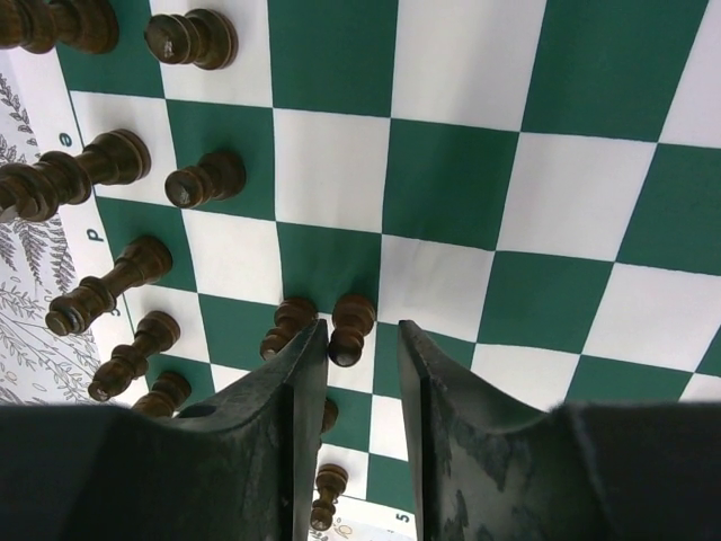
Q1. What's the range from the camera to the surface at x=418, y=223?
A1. about 0.14 m

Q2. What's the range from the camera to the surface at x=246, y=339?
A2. about 0.19 m

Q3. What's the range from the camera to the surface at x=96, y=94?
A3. about 0.15 m

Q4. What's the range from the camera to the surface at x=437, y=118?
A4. about 0.13 m

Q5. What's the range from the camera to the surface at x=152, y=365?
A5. about 0.21 m

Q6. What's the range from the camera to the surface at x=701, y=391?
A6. about 0.15 m

